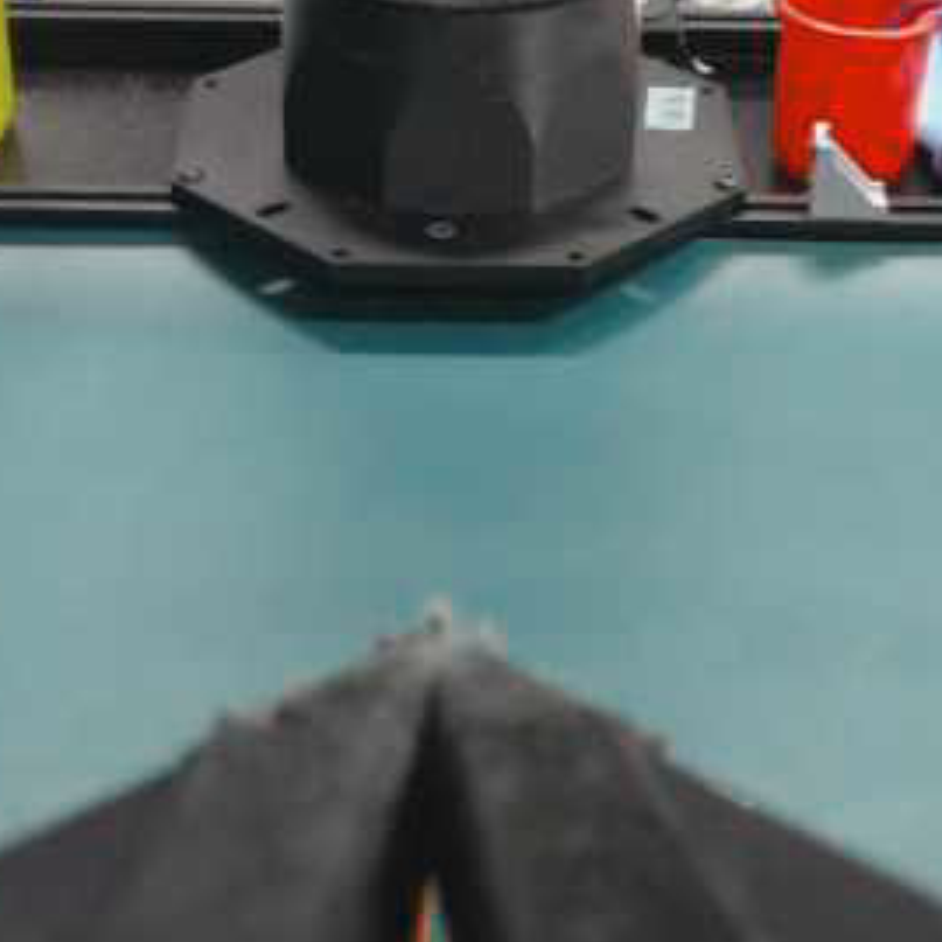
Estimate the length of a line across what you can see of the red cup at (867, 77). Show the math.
True span ≈ 5.5 cm
Opposite edges: (775, 73), (918, 80)
Apparent span = √((918 - 775)² + (80 - 73)²) = 143 px
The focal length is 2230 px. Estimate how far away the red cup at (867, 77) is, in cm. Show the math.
Depth = focal length · true span / apparent span = 2230 · 5.5 / 143 = 85.8 cm
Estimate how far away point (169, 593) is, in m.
0.643
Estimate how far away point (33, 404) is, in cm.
73.7
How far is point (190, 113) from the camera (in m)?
0.868
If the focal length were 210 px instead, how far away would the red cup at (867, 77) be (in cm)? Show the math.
Depth = focal length · true span / apparent span = 210 · 5.5 / 143 = 8.1 cm
